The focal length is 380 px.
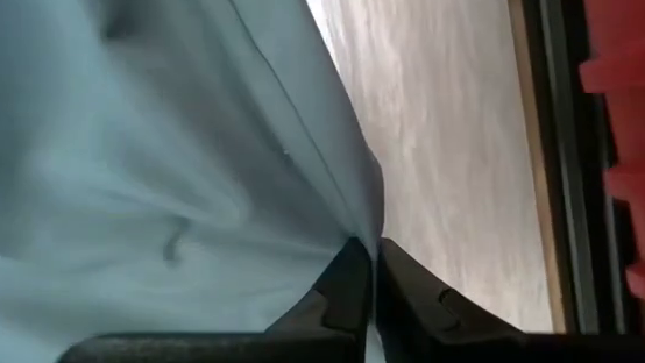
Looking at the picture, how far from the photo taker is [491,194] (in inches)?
5.91

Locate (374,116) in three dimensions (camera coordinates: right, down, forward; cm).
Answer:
(2.0, -2.5, 14.8)

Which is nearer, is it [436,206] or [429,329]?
[429,329]

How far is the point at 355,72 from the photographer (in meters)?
0.145

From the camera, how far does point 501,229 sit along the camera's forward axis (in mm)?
151

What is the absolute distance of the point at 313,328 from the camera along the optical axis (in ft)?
0.189

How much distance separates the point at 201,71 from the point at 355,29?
0.059 metres

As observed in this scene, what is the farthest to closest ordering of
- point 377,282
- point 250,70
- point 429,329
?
1. point 250,70
2. point 377,282
3. point 429,329

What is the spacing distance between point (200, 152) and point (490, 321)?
0.105 meters

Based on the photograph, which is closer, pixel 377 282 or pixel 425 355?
pixel 425 355

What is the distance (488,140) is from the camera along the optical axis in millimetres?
147

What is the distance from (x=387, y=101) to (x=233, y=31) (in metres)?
0.061

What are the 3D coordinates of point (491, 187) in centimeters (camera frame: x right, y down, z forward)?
(6.9, 0.3, 15.0)

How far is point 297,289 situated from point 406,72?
0.093 meters

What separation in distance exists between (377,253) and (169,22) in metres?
0.102

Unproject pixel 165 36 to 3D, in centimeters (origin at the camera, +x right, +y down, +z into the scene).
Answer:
(-5.2, -4.8, 12.8)

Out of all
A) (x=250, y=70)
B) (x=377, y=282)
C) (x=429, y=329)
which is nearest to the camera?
(x=429, y=329)

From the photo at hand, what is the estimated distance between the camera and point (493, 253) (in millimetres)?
153

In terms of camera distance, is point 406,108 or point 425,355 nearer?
point 425,355

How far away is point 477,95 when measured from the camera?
0.477 ft

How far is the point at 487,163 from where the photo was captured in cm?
14.9

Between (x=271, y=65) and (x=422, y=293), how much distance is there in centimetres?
9.2

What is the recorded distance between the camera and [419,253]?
0.155m
